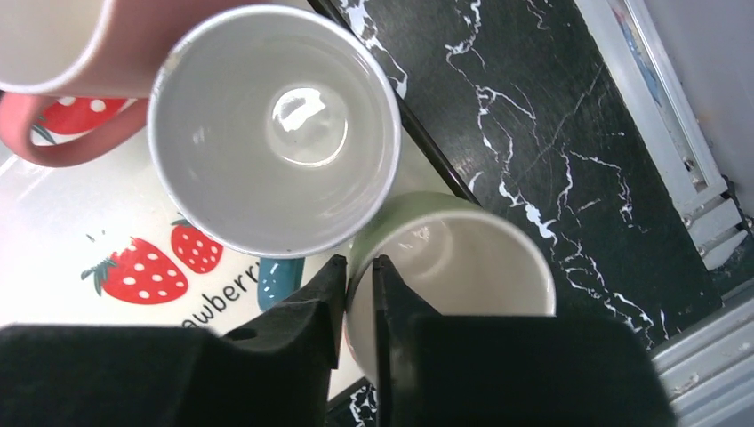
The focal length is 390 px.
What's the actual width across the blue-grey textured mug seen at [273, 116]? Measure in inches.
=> Around 3.1 inches
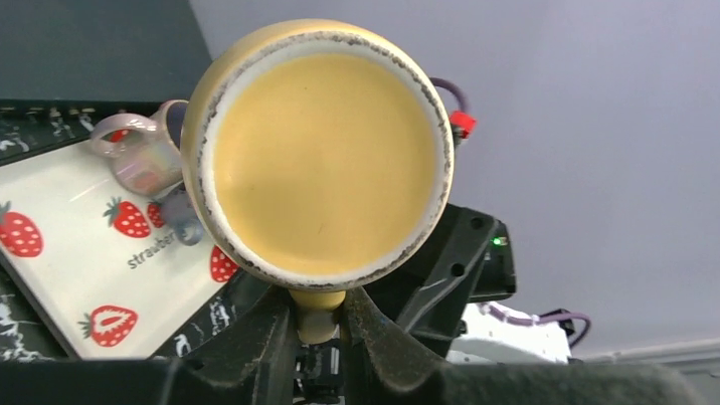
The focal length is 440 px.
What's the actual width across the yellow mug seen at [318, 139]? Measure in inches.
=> Around 2.2 inches
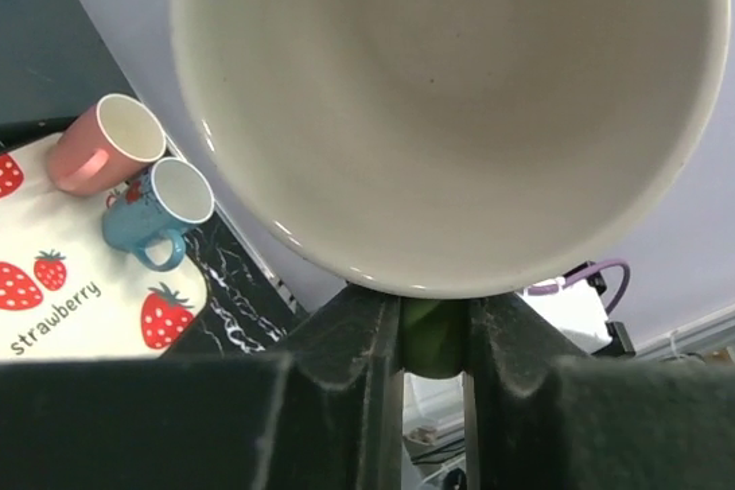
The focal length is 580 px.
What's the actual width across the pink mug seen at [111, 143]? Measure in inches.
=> Around 2.9 inches
